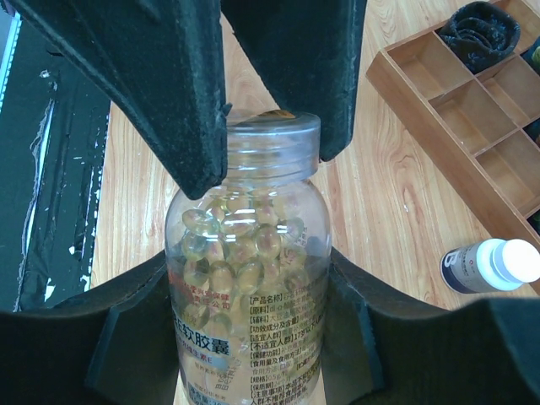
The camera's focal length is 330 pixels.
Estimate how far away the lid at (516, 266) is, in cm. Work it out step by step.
Real size ≈ 3.8 cm
Edges: (516, 240), (516, 282)
Size in the image = 282 − 240 = 42 px
Distance from the camera = focal length × real size ÷ size in the image = 330 × 3.8 ÷ 42 = 29.9 cm
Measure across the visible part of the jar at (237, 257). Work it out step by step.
Real size ≈ 4.7 cm
Edges: (167, 260), (329, 255)
Size in the image = √((329 − 167)² + (260 − 255)²) = 162 px
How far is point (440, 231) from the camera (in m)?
0.390
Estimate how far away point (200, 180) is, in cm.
7.2
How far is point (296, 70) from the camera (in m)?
0.107
